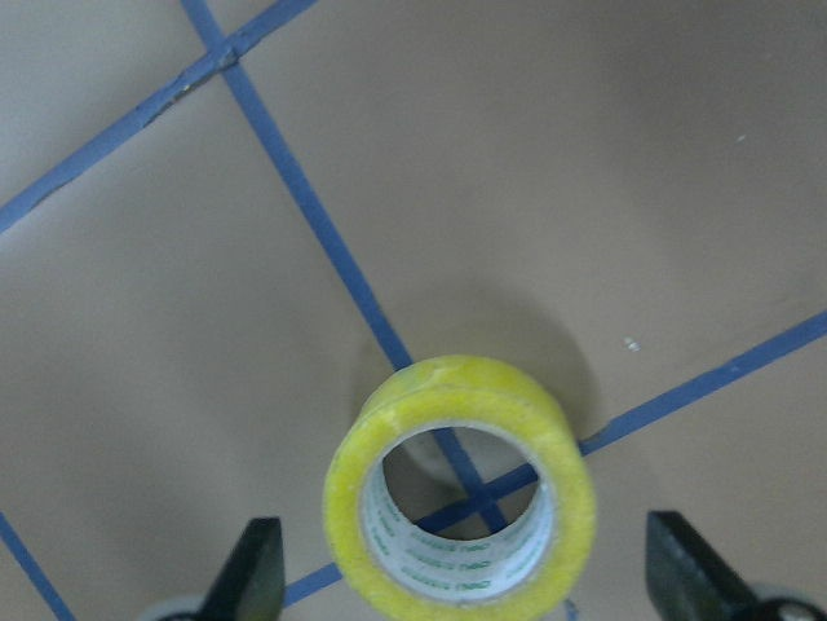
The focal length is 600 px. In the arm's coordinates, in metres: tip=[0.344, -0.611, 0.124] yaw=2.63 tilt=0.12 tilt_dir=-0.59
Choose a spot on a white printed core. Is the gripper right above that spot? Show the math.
White printed core: pixel (446, 569)
Going straight down, the gripper lands at: (470, 433)
Gap right in the image ≈ -0.013 m
Gap up in the image ≈ -0.073 m
Image right, in the arm's axes = (cos(yaw), sin(yaw)) = (cos(2.63), sin(2.63)) = (-0.872, 0.490)
Image up, in the arm's axes = (-sin(yaw), cos(yaw)) = (-0.490, -0.872)
Move = gap right × image right + gap up × image up = -0.013 × (-0.872, 0.490) + (-0.073) × (-0.490, -0.872) = (0.047, 0.057) m
Goal = tip + move = (0.344, -0.611) + (0.047, 0.057) = (0.391, -0.554) m
Distance to move = √(0.047² + 0.057²) = 0.074 m
Lined up (within 0.02 m)? 0.074 ≥ 0.02, so no
